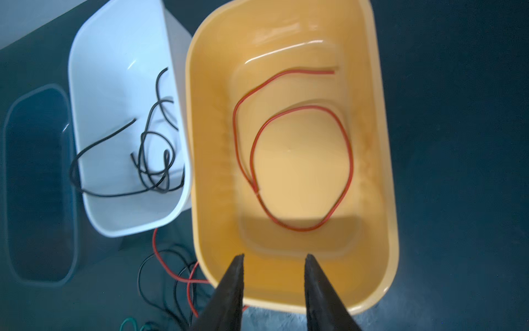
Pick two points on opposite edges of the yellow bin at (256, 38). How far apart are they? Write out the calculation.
True size ≈ 16.2 cm
Edges: (193, 162), (389, 152)
Size in the image = sqrt((389 - 193)^2 + (162 - 152)^2) = 196 px
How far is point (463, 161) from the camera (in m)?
0.163
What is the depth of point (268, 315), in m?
0.213
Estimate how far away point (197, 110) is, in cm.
18.2
